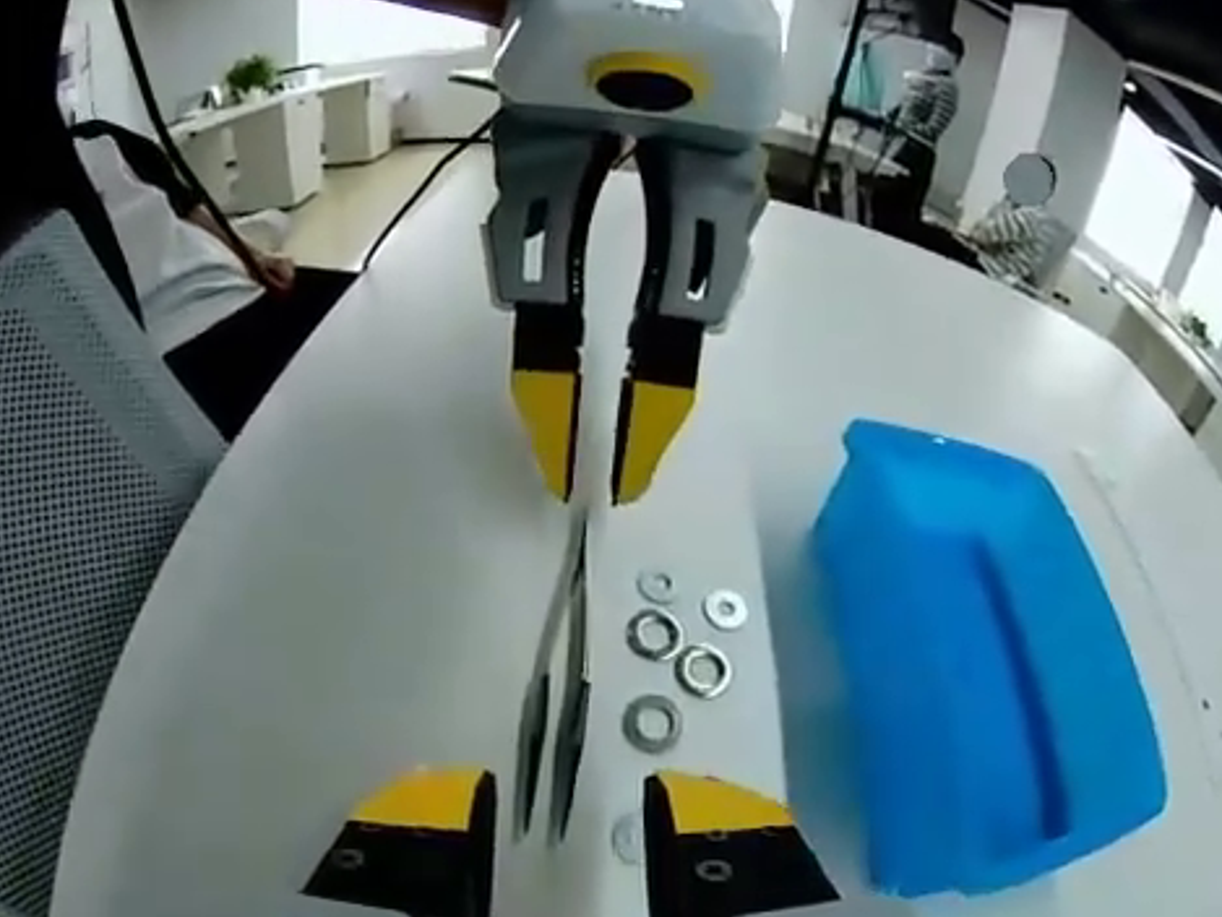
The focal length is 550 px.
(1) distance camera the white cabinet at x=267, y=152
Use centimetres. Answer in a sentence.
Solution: From the lens, the white cabinet at x=267, y=152 is about 221.9 cm away.
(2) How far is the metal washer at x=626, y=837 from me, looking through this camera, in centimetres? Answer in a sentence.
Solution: In this image, the depth of the metal washer at x=626, y=837 is roughly 13.8 cm.
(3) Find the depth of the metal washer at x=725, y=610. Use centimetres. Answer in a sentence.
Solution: The metal washer at x=725, y=610 appears at a camera distance of 19.2 cm.
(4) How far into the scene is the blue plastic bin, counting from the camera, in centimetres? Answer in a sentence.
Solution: The camera is separated from the blue plastic bin by 16.1 cm.
